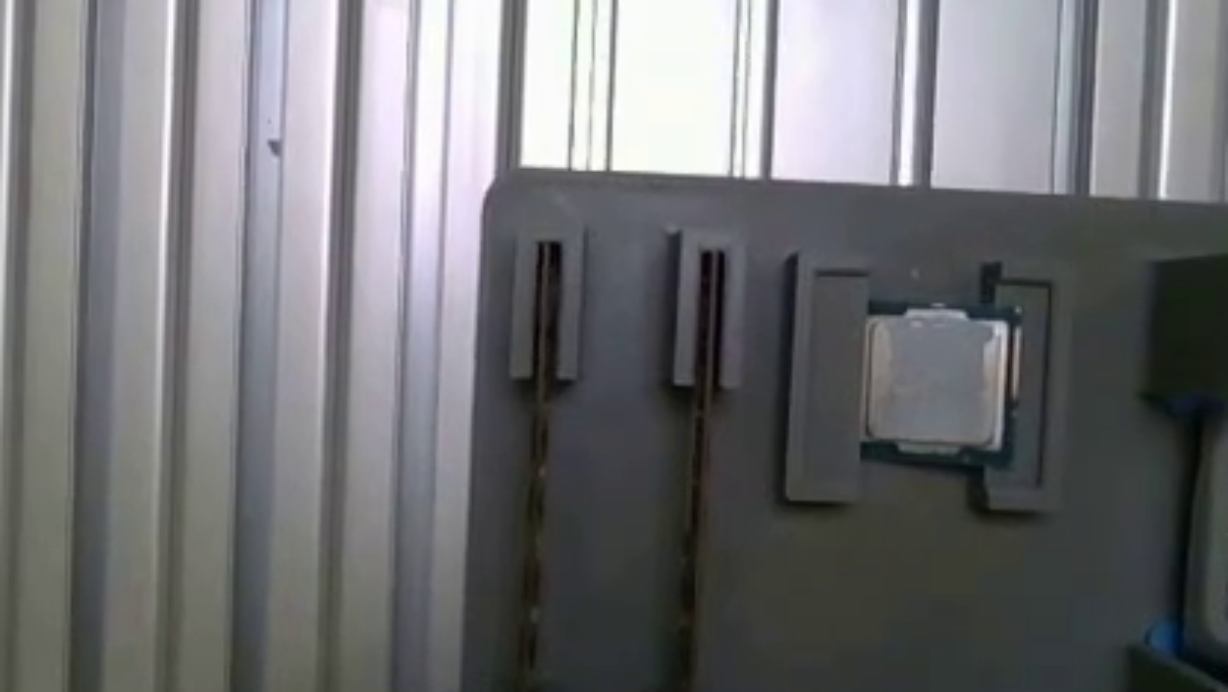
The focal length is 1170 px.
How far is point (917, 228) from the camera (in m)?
0.28
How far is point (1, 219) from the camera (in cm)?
28.1
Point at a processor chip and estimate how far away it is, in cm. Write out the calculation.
Pixel: (937, 375)
Edges: (936, 459), (940, 306)
Size in pixels = √((940 − 936)² + (459 − 306)²) = 153 px
Real size ≈ 3.5 cm
Depth = focal length × real size / size in pixels = 1170 × 3.5 / 153 = 26.8 cm
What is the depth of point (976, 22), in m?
0.28
